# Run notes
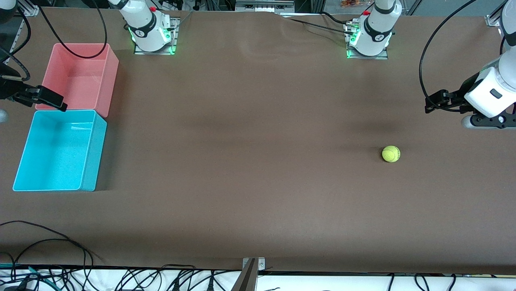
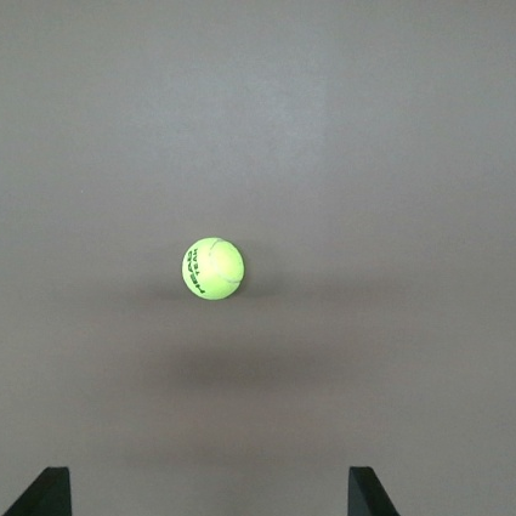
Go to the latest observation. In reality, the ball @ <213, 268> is 0.066 m wide.
